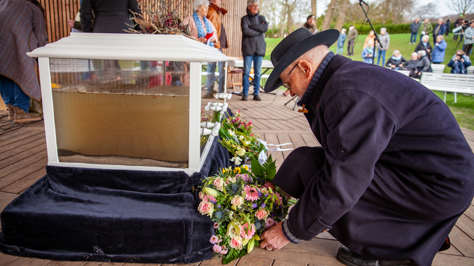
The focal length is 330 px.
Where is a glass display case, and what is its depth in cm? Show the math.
Position in the image: (123, 101)
Endpoints: (42, 95), (199, 106)
Size in the image = √((199 − 42)² + (106 − 95)²) = 157 px
Real size ≈ 65.9 cm
Distance = focal length × real size ÷ size in the image = 330 × 65.9 ÷ 157 = 138.5 cm
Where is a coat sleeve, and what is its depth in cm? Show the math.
Position in the image: (343, 161)
Endpoints: (307, 239), (372, 98)
Size in the image = √((372 − 307)² + (239 − 98)²) = 155 px
Real size ≈ 50.4 cm
Distance = focal length × real size ÷ size in the image = 330 × 50.4 ÷ 155 = 107.3 cm
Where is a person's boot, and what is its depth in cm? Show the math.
Position in the image: (24, 116)
Endpoints: (15, 114), (42, 119)
Size in the image = √((42 − 15)² + (119 − 114)²) = 27 px
Real size ≈ 25.9 cm
Distance = focal length × real size ÷ size in the image = 330 × 25.9 ÷ 27 = 316.6 cm
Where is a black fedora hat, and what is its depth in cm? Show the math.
Position in the image: (295, 51)
Endpoints: (265, 83), (336, 29)
Size in the image = √((336 − 265)² + (83 − 29)²) = 89 px
Real size ≈ 34.4 cm
Distance = focal length × real size ÷ size in the image = 330 × 34.4 ÷ 89 = 127.6 cm
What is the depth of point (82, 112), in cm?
136.1
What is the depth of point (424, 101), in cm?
111.0
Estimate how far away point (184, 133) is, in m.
1.387
